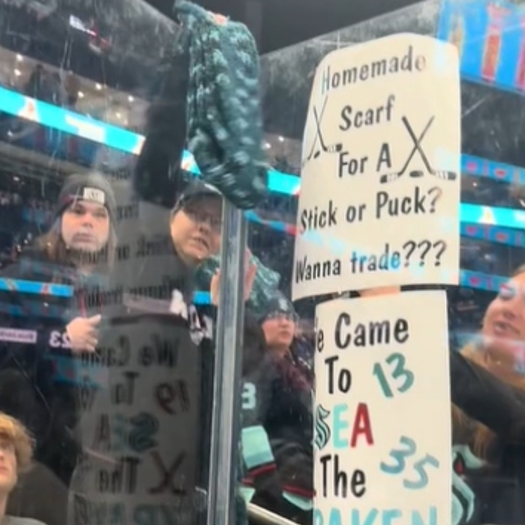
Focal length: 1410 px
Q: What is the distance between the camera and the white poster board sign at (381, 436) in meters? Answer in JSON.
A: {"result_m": 3.16}
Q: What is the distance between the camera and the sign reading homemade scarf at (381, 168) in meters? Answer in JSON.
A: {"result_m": 3.22}
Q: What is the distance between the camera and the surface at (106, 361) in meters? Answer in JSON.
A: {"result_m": 3.52}
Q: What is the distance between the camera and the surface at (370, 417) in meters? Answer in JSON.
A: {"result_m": 3.18}
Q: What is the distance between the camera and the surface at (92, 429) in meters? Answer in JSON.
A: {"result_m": 3.49}
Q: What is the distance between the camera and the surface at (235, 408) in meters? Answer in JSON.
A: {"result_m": 3.57}
